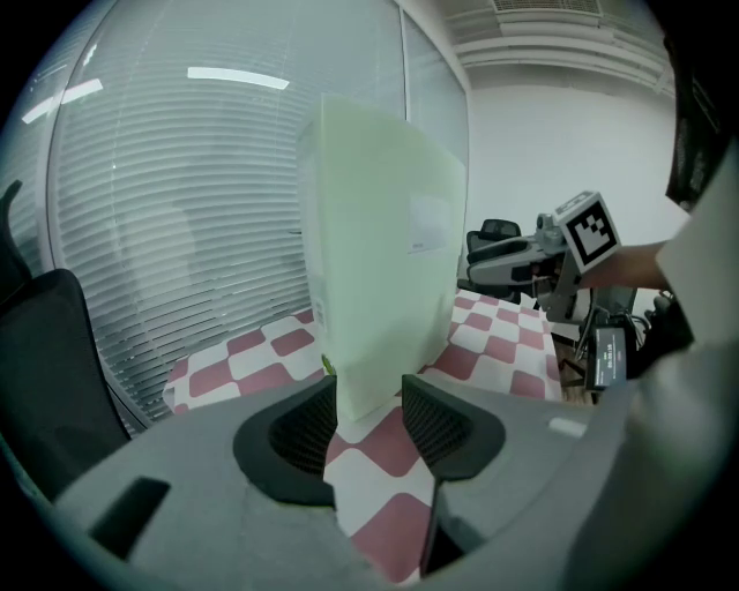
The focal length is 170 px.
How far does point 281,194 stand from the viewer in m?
0.376

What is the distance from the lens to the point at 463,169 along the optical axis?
20.2 cm

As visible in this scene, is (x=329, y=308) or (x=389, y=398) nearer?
(x=329, y=308)

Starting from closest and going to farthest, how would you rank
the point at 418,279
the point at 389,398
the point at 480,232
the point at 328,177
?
the point at 328,177 < the point at 418,279 < the point at 389,398 < the point at 480,232

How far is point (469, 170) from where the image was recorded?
1352 mm

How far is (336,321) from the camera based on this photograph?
13.5 cm

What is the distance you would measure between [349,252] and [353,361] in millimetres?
103

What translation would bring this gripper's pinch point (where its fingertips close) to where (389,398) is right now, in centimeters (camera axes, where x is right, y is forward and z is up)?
(2.2, 12.1, -10.5)

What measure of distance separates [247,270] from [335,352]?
0.360m

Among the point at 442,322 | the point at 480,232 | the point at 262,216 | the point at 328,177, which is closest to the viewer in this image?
the point at 328,177

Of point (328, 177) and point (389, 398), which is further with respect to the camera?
point (389, 398)

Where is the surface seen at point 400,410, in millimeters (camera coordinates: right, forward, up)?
(42, 213, -166)

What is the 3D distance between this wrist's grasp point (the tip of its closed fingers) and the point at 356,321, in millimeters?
49

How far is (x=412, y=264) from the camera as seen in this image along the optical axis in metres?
0.175

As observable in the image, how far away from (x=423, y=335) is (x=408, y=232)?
0.151m

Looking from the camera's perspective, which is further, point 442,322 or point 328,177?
point 442,322

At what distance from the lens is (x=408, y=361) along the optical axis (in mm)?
233

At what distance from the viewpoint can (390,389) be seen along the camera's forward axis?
0.224 m

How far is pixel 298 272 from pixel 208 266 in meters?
0.232

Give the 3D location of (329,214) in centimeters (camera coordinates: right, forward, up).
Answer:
(-2.6, 10.7, 5.1)

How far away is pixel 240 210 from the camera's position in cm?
31.9

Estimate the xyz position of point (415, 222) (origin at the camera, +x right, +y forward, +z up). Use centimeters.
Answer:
(4.4, 15.8, 6.7)

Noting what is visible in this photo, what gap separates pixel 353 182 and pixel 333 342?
126 millimetres

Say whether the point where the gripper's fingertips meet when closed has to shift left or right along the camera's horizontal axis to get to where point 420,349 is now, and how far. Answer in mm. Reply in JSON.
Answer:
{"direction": "right", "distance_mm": 69}

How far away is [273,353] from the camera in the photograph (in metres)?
0.317

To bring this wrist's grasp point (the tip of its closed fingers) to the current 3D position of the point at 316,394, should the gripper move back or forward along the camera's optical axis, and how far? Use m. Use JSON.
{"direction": "back", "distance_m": 0.027}

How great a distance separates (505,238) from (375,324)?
62.72 inches
